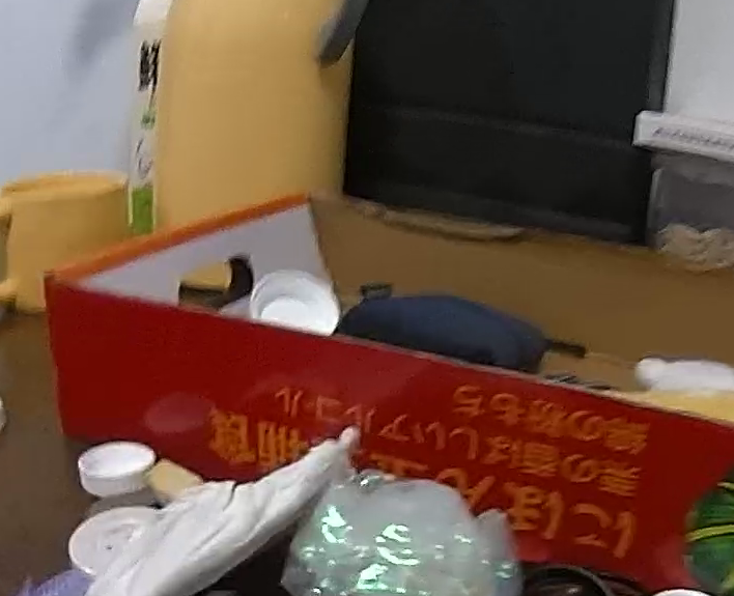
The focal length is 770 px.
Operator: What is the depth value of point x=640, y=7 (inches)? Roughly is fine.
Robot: The depth is 19 in.
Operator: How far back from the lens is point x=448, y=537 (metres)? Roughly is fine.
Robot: Its depth is about 0.18 m.
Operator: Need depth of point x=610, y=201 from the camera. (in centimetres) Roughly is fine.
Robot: Its depth is about 53 cm.
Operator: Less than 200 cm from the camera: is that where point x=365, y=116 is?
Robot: Yes.
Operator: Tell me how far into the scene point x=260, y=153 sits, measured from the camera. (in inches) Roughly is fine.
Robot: 20 in, roughly.
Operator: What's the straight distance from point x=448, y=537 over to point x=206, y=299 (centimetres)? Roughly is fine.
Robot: About 24 cm apart.
